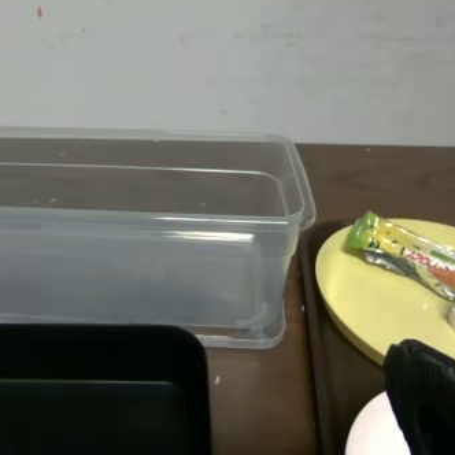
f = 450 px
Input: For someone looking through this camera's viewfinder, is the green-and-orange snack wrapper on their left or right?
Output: right
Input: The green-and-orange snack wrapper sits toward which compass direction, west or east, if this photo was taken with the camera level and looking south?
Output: west
